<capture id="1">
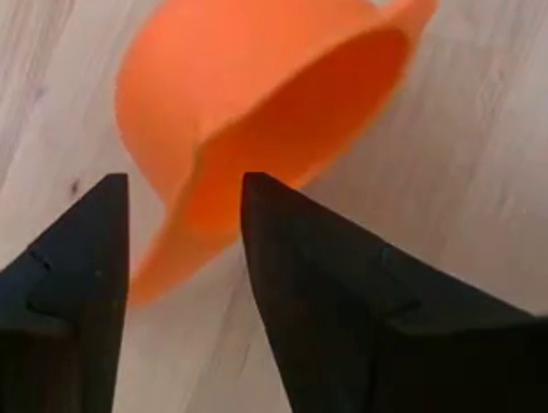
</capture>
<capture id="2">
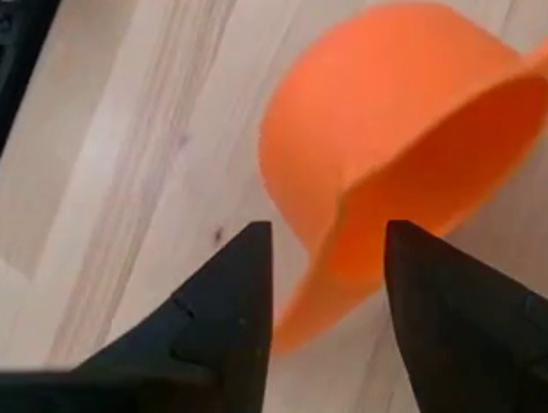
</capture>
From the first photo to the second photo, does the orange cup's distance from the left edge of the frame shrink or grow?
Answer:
grow
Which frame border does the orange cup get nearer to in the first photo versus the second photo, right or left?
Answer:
left
